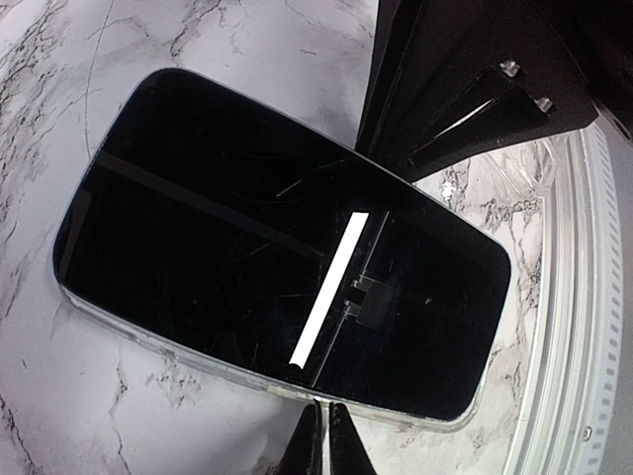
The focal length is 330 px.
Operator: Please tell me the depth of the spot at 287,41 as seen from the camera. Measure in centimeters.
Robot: 13.1 centimeters
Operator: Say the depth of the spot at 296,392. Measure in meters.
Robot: 0.095 meters
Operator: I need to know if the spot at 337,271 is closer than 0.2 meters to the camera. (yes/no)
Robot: Yes
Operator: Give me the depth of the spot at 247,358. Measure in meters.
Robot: 0.082 meters
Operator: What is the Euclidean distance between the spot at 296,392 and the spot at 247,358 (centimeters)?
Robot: 2.3 centimeters
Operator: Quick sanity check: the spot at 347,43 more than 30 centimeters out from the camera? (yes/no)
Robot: No
